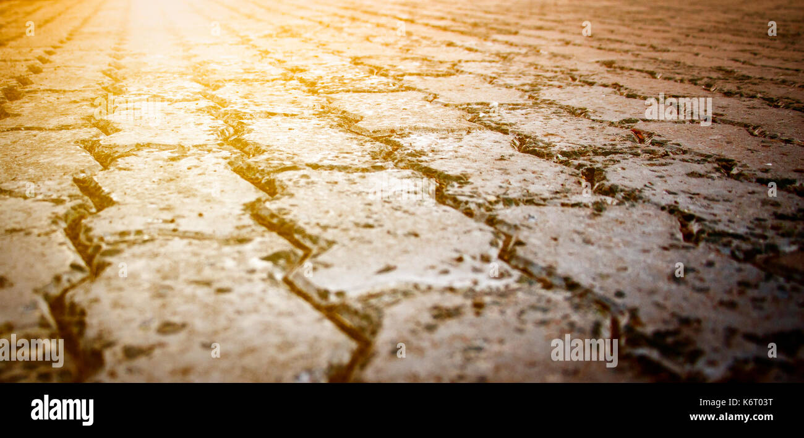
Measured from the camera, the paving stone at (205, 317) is 10.8 inches away.
